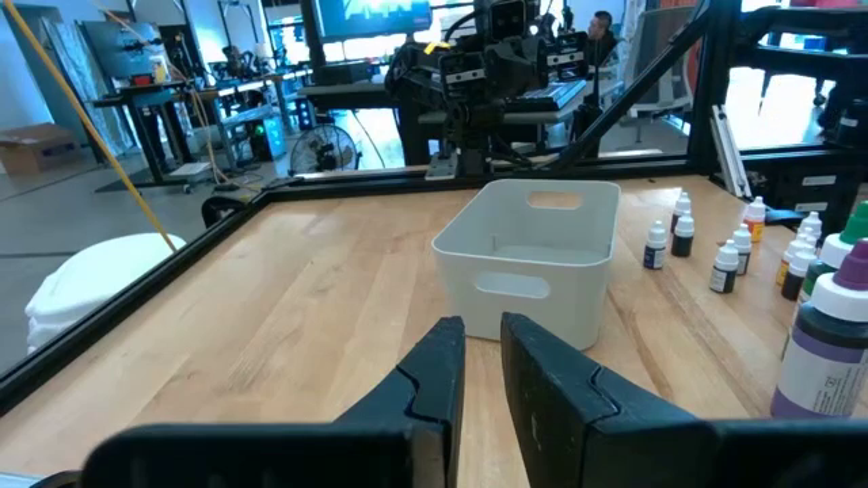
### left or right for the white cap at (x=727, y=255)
Right.

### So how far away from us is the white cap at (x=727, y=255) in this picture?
0.389 m.

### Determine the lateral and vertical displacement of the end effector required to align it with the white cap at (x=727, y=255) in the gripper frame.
0.247 m to the right; 0.082 m down.

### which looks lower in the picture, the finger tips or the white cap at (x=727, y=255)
The finger tips.

